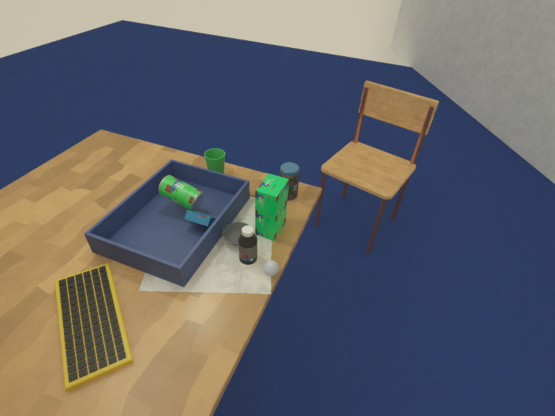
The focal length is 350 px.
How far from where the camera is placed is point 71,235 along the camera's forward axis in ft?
3.359

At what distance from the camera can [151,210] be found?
3.654 ft

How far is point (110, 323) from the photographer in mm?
799

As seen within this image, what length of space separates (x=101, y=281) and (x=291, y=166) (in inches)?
25.31

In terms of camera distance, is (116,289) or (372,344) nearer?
(116,289)

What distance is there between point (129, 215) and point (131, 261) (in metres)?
0.201

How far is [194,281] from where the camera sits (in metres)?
0.916

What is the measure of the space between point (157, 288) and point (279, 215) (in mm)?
385

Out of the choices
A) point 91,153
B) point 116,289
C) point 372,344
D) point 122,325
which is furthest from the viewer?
point 372,344

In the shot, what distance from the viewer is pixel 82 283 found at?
2.888 feet

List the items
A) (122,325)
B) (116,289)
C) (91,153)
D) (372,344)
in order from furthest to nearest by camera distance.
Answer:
(372,344), (91,153), (116,289), (122,325)

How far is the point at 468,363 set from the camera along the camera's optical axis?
1629mm

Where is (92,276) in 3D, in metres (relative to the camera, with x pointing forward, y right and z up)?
(0.894, -0.477, -0.178)

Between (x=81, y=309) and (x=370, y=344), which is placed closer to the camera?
(x=81, y=309)

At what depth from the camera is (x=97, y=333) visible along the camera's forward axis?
0.779 m

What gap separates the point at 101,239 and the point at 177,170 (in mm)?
392

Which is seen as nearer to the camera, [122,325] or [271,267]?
[122,325]

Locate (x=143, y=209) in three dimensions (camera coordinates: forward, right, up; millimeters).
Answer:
(1115, -430, -6)

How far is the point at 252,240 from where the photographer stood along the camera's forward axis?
0.917 m

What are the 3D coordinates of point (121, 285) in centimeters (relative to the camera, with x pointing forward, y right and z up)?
(89.9, -40.6, -20.1)

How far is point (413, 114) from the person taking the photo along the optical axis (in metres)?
1.916

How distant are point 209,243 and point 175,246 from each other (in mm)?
109

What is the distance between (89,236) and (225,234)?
360 millimetres
